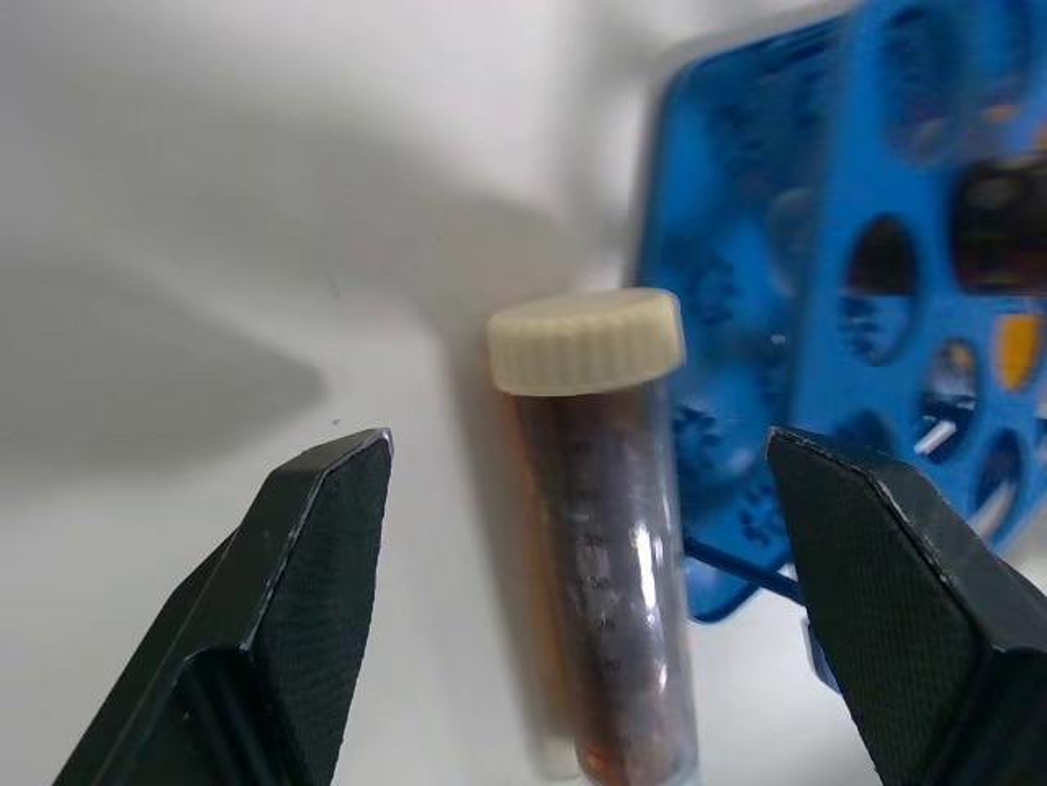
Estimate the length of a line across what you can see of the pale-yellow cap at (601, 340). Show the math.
Actual size ≈ 3.7 cm
Edges: (491, 353), (681, 332)
Size in pixels = √((681 - 491)² + (353 - 332)²) = 191 px
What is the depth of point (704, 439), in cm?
15.5
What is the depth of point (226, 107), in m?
0.097
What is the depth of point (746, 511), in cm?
14.9
